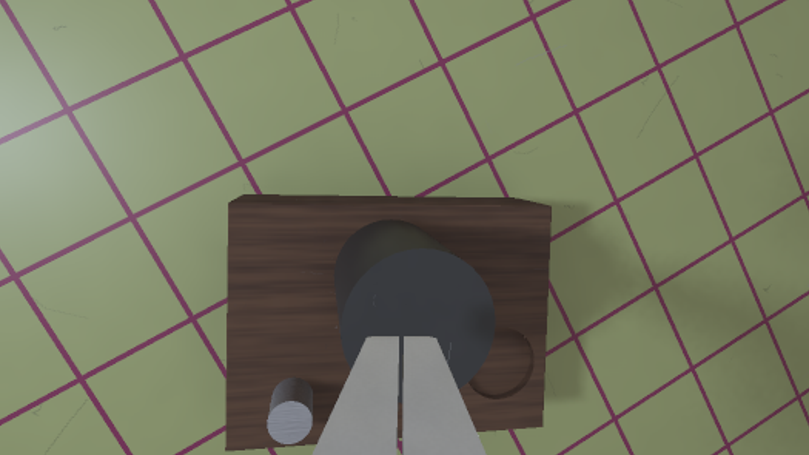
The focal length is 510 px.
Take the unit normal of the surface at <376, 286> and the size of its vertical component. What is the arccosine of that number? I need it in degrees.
0 degrees
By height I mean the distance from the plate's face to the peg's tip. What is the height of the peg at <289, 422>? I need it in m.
0.02 m
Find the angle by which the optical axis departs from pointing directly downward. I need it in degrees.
13 degrees
